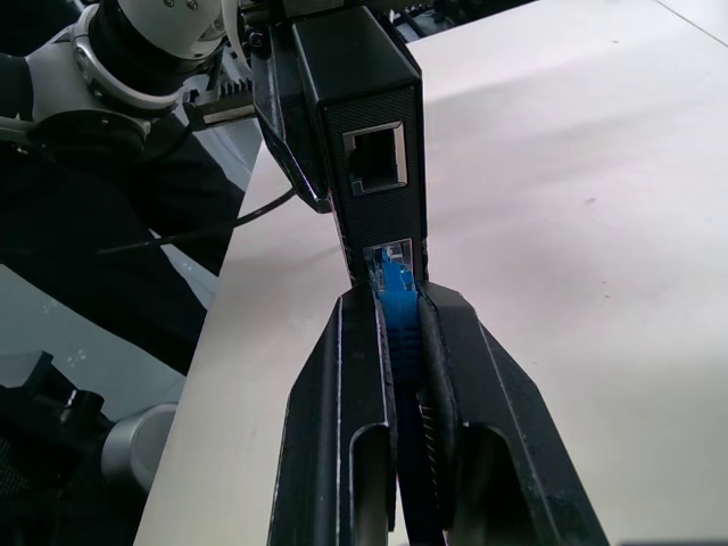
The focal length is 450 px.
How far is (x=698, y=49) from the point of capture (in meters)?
0.317

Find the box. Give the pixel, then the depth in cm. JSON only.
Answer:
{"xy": [364, 135], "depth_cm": 8.5}

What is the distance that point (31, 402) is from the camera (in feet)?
1.482

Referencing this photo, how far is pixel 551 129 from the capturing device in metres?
0.313

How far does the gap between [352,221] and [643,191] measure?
21.9cm

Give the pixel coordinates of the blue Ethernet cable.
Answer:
(397, 313)

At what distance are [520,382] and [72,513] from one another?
0.437 meters

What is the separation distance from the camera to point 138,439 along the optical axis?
0.395 metres

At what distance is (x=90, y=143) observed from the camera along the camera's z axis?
0.851 ft

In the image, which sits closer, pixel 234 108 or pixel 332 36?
pixel 332 36

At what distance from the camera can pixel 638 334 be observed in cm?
19.5

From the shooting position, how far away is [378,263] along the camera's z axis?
99mm

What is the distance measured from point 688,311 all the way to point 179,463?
0.256 metres

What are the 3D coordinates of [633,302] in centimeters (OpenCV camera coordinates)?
(12.7, 1.3, 20.5)

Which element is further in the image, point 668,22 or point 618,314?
point 668,22

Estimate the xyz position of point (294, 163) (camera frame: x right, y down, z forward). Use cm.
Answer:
(-1.5, -2.5, 10.2)

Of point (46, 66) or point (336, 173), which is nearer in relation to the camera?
point (336, 173)

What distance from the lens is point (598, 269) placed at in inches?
8.69

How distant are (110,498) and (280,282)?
0.252m
